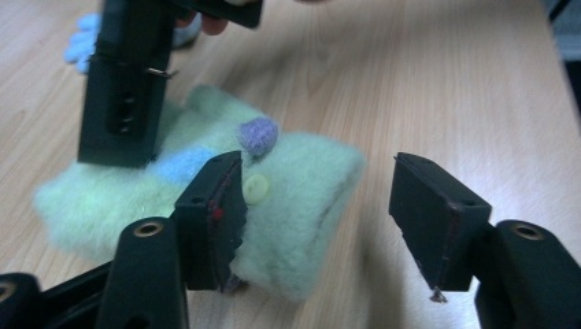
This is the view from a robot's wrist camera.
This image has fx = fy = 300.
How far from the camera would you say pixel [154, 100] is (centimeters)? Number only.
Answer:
8.8
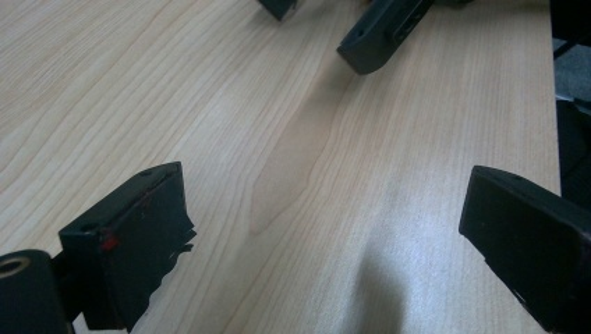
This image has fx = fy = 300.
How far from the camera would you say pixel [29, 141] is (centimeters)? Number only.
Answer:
14.5
